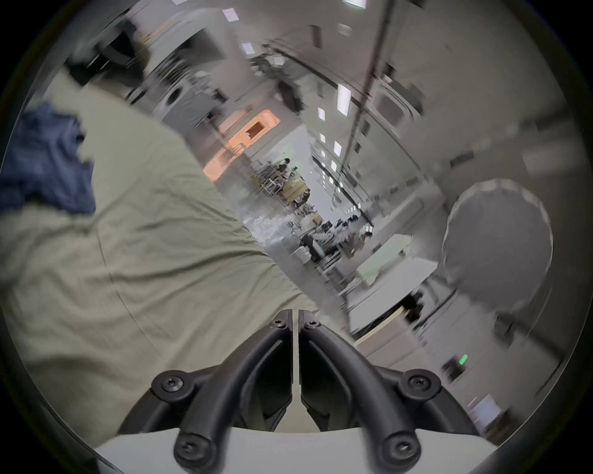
Distance of the surface at (432, 346) from the lens? Answer in m. Answer in a sentence. The surface at (432, 346) is at a depth of 3.90m.
